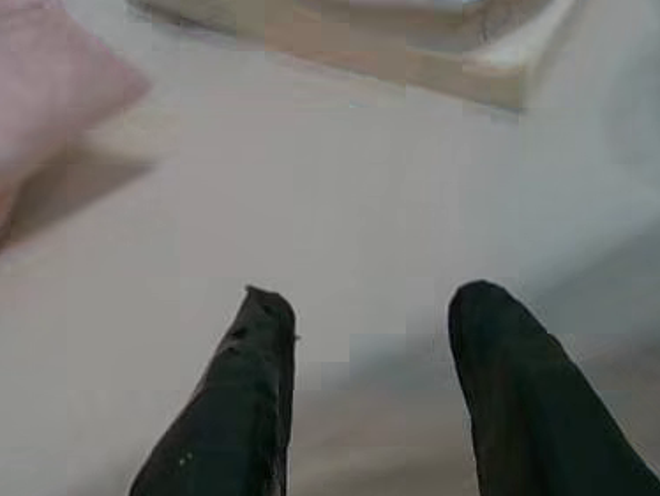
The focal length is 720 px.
measured depth of the surface at (449,41) (centimetres): 25.2
the surface at (62,362) camera distance (centimetres): 21.4
depth at the surface at (46,450) (centimetres): 19.9
line length the surface at (69,329) to the surface at (364,286) (centimetres): 9.3
